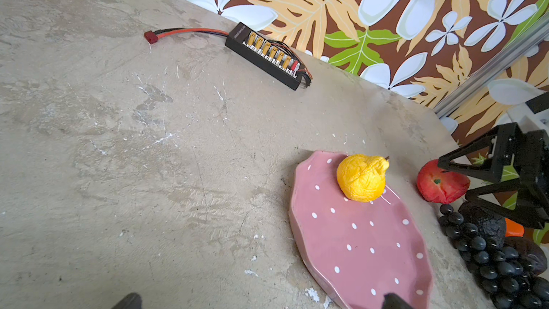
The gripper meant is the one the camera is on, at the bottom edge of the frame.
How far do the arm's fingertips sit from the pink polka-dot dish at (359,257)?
About 0.206 m from the pink polka-dot dish at (359,257).
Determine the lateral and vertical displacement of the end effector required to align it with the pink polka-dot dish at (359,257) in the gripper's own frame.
The sideways and vertical offset from the gripper's axis to the pink polka-dot dish at (359,257) is 0.107 m to the right and 0.111 m down.
